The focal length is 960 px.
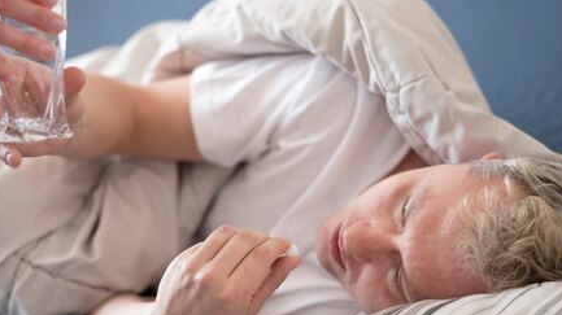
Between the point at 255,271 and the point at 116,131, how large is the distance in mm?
408

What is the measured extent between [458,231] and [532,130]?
1.36 feet

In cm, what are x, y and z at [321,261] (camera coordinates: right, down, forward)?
(5, 12, 115)

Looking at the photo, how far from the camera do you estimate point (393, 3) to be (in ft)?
4.45

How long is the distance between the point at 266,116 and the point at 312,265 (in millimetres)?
216

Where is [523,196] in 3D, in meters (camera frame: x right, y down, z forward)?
(0.25, 0.04, 1.01)

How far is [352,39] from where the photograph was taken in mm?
1236

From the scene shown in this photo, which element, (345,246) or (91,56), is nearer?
(345,246)

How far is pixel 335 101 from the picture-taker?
4.28ft

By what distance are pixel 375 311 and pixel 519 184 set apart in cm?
21

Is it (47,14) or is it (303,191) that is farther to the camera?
(303,191)

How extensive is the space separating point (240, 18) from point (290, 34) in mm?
102

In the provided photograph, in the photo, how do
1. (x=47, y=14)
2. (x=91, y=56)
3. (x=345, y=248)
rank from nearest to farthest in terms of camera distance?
(x=47, y=14)
(x=345, y=248)
(x=91, y=56)

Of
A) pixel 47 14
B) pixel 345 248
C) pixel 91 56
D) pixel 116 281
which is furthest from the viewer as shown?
pixel 91 56

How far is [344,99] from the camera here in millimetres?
1306

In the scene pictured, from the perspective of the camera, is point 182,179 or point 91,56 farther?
point 91,56

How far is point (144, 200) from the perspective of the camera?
4.45 feet

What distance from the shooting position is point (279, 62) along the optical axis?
135cm

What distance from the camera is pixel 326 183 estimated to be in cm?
130

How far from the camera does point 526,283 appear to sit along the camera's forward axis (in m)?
0.97

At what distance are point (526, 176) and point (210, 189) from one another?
52cm

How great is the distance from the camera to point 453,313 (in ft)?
2.92

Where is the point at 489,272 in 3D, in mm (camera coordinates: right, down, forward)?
(209, 116, 968)
